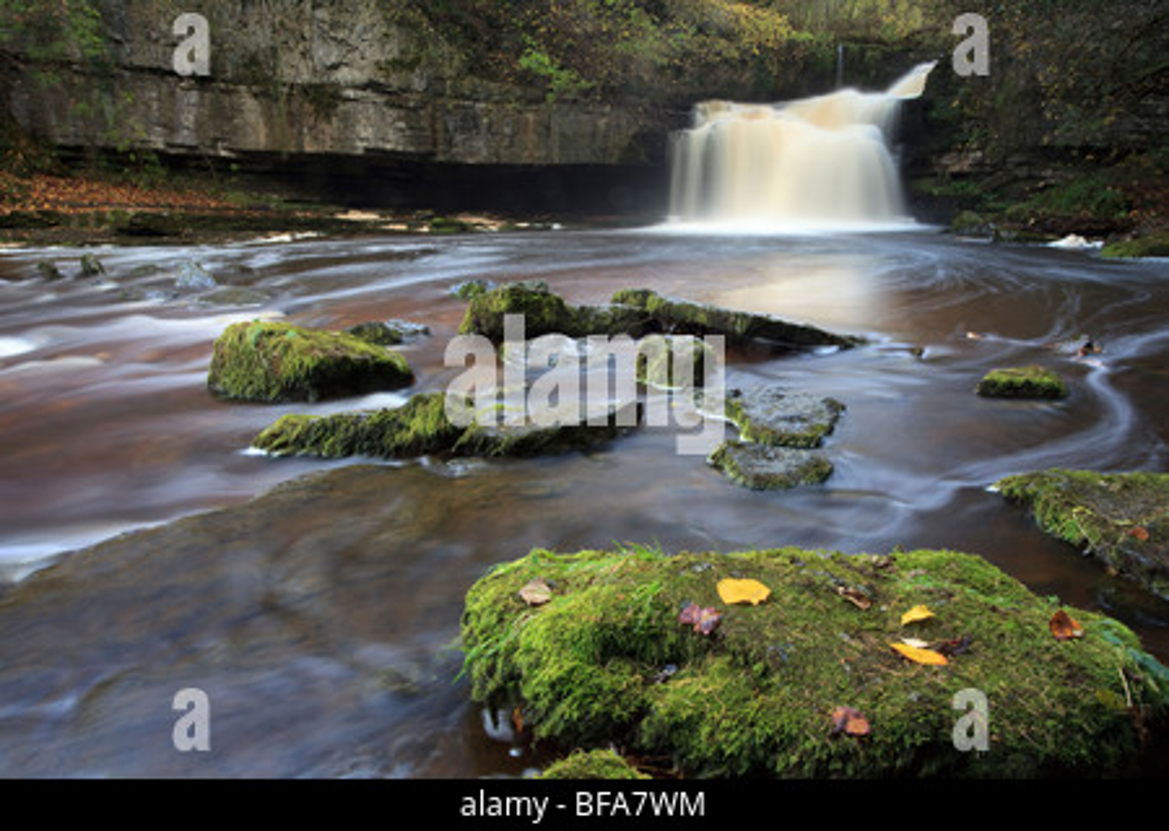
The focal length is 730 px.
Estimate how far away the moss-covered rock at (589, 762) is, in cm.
168.7
